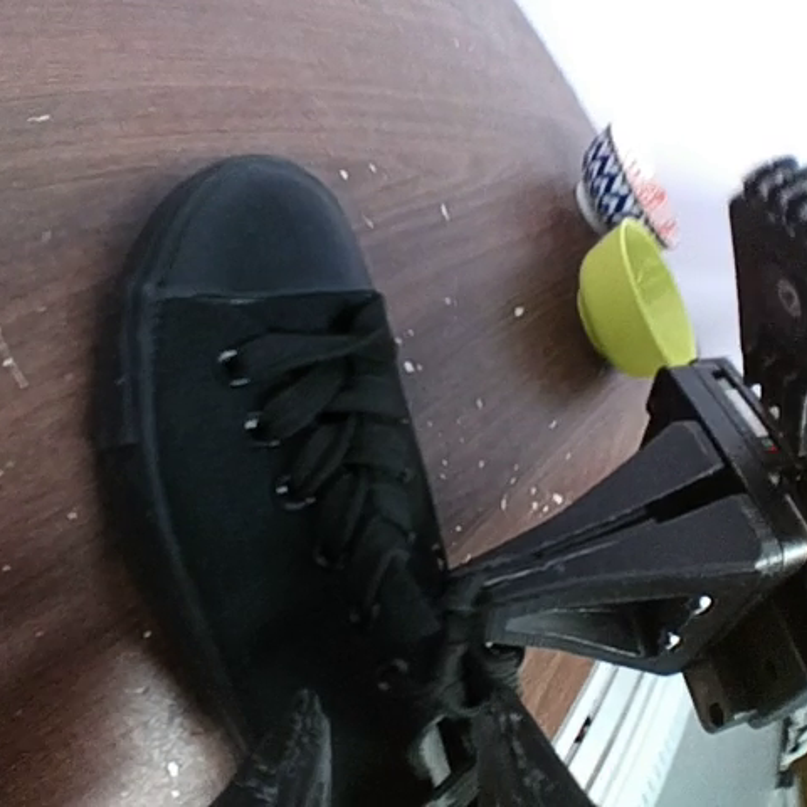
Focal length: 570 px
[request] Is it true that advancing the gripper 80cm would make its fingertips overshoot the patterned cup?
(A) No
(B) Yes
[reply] B
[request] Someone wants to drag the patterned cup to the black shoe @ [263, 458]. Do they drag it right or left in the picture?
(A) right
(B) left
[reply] B
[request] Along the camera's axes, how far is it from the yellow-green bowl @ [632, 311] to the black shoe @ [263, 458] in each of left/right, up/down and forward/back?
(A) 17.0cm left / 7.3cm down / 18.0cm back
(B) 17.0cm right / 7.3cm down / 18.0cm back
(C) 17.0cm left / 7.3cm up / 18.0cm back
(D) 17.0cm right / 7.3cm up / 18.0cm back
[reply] A
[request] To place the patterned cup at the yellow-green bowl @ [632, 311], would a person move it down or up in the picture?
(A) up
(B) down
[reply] B
